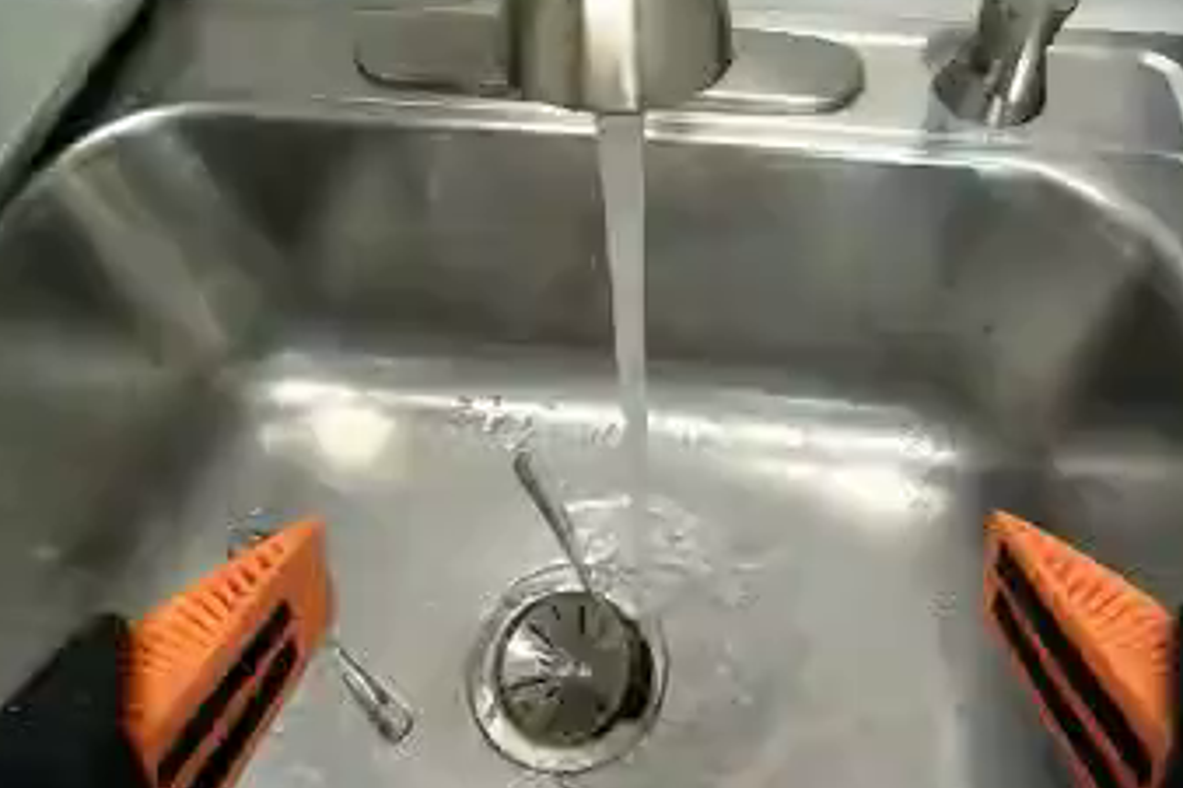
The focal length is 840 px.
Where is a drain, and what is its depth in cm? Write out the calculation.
Pixel: (568, 670)
Endpoints: (490, 623), (634, 740)
Size in the image = sqrt((634 - 490)^2 + (740 - 623)^2) = 186 px
True size: about 10.6 cm
Depth = focal length * true size / size in the image = 840 * 10.6 / 186 = 47.9 cm
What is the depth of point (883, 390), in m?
0.504
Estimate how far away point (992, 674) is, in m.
0.457
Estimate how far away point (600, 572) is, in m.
0.504
